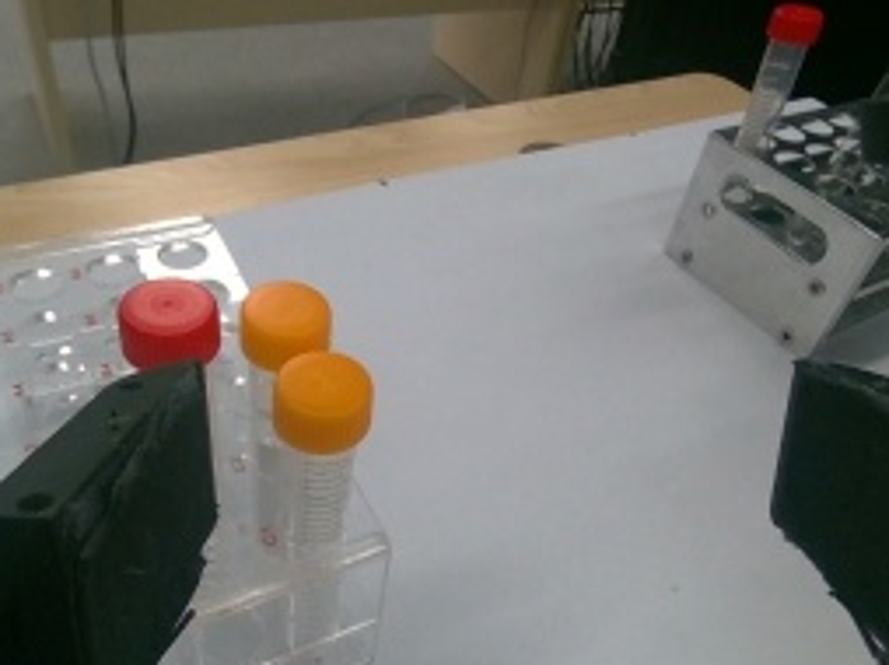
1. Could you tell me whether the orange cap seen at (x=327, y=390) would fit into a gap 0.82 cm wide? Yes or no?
No.
